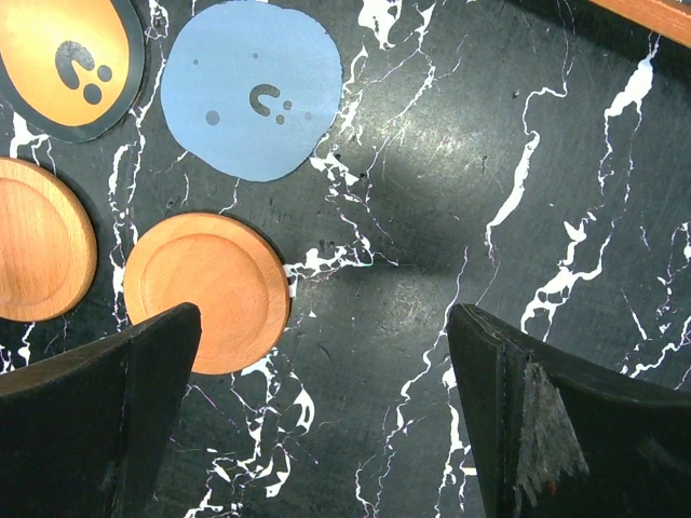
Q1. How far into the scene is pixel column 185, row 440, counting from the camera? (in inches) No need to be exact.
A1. 10 in.

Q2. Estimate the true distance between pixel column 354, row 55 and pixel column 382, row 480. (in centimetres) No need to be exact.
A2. 23 cm.

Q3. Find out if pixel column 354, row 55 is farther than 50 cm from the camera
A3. No.

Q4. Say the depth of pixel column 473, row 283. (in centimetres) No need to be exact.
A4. 22 cm.

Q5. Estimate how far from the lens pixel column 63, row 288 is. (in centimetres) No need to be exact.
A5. 23 cm.

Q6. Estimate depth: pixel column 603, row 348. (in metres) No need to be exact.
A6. 0.22 m.

